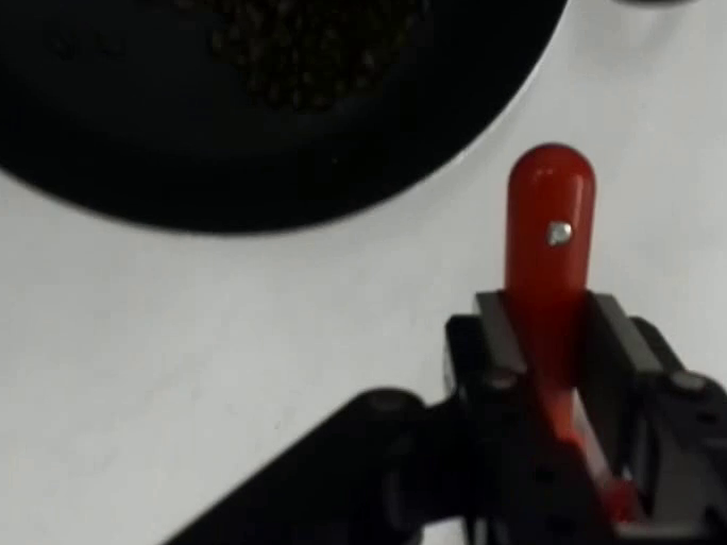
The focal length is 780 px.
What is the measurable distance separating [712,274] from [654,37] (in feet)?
0.462

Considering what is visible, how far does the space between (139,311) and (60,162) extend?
0.088 m

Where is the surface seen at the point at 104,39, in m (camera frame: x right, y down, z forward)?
(-0.103, -0.093, 0.315)

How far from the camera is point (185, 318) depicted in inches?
14.10

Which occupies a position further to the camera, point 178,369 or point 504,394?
point 178,369

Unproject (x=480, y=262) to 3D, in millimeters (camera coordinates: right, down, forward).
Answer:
(60, -5, 395)

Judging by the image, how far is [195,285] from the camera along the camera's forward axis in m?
0.356

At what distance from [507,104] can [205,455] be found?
217 mm

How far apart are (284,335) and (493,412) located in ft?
0.854

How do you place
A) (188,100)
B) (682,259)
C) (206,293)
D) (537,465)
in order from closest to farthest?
(537,465)
(188,100)
(206,293)
(682,259)

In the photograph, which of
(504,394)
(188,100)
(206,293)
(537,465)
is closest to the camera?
(537,465)

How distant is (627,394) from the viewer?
0.424 ft

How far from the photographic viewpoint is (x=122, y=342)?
35.3 cm

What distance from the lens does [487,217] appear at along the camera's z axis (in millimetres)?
390

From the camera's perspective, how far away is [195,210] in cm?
29.6

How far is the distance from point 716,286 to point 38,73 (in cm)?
36.8

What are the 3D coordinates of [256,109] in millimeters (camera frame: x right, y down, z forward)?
(-46, -70, 337)

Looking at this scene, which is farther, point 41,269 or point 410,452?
point 41,269

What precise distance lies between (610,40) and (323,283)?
0.190 m

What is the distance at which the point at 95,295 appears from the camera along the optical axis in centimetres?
34.5

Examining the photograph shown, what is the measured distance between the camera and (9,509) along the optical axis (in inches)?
13.94

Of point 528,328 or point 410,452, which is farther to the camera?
point 528,328

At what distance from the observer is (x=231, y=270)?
0.359 metres
